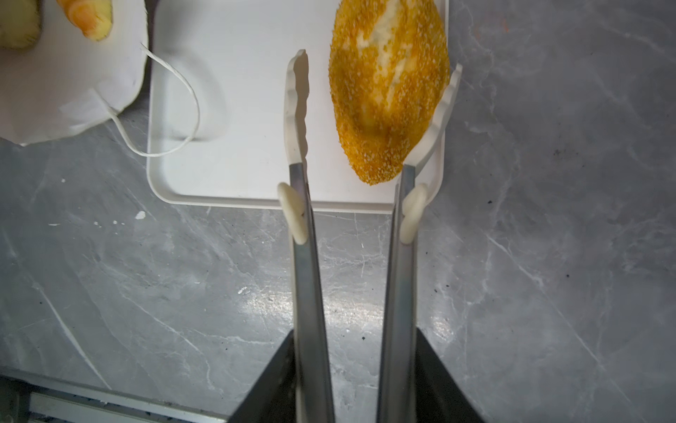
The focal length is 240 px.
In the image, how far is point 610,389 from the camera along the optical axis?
19.8cm

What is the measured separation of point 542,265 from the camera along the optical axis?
208 millimetres

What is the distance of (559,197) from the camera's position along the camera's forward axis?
0.207m

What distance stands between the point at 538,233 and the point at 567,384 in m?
0.122

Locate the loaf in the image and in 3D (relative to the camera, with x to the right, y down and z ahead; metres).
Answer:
(387, 92), at (0.024, -0.075, 0.170)

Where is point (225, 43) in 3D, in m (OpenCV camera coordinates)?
(-0.139, -0.163, 0.256)

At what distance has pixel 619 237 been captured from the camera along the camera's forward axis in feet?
0.655

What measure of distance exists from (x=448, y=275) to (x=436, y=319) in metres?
0.039

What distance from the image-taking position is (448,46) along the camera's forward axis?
22.4 cm

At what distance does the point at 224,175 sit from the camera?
25.4 centimetres

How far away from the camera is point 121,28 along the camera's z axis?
0.278 meters

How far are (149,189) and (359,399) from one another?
0.310 meters

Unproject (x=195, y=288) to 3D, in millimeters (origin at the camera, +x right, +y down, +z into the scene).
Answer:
(-174, 87, 260)

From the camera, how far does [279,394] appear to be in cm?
6.5

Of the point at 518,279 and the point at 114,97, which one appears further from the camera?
the point at 114,97

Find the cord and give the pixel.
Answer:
(199, 114)

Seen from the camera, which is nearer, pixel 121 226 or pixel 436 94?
pixel 436 94

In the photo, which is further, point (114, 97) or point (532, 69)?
point (114, 97)

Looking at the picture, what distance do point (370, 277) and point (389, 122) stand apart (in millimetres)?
134
